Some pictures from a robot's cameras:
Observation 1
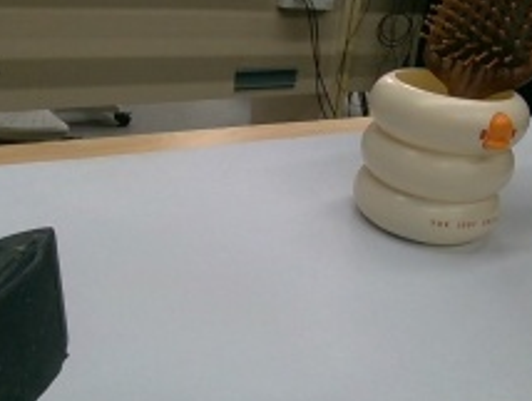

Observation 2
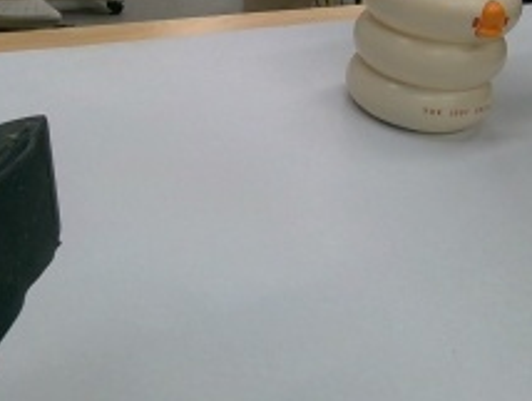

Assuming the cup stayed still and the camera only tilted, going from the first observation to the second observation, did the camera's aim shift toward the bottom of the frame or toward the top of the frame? Toward the bottom of the frame.
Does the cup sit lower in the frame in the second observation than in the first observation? No.
